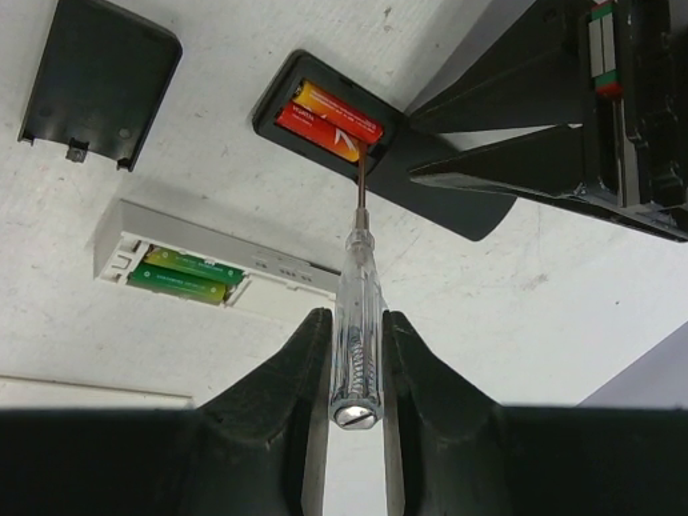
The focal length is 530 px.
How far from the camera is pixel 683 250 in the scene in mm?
413

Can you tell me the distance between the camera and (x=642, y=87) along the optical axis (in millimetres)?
152

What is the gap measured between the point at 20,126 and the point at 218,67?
0.072 metres

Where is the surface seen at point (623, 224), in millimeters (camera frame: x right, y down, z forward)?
(114, -14, 208)

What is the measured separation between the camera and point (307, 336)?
11.7 centimetres

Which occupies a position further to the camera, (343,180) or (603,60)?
(343,180)

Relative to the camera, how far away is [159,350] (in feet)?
0.957

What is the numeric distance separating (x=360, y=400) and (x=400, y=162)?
0.144 m

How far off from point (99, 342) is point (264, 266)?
0.324ft

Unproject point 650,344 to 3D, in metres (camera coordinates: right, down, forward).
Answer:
(0.316, 0.089, 0.526)

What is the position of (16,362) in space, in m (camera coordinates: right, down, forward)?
(-0.161, 0.051, 0.264)

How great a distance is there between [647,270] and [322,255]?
29.2 centimetres

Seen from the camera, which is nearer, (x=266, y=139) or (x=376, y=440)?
(x=266, y=139)

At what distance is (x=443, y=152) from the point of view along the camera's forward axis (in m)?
0.245

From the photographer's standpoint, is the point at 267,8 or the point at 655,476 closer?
the point at 655,476

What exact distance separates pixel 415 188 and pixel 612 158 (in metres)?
0.107

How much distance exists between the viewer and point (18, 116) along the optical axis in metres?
0.186

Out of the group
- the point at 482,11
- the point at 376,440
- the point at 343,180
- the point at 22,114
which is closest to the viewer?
the point at 22,114

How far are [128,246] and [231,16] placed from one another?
0.317ft

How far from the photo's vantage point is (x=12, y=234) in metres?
0.215

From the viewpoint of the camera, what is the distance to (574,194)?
163 mm

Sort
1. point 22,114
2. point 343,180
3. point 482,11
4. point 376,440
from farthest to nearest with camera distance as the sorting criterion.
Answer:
point 376,440, point 343,180, point 482,11, point 22,114

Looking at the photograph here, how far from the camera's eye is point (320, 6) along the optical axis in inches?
7.55
